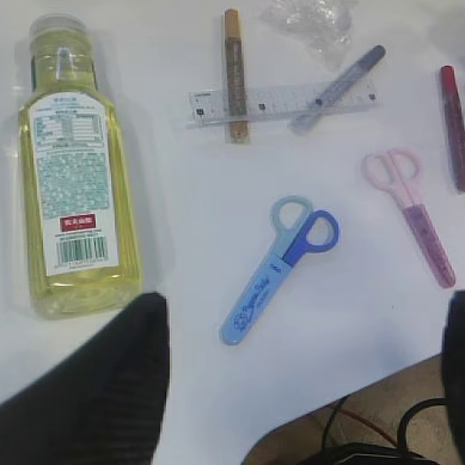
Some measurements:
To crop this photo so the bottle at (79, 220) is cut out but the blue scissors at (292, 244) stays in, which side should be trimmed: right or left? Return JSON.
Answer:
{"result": "left"}
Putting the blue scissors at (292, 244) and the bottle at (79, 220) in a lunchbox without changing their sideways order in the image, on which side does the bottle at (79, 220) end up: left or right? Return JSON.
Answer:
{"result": "left"}
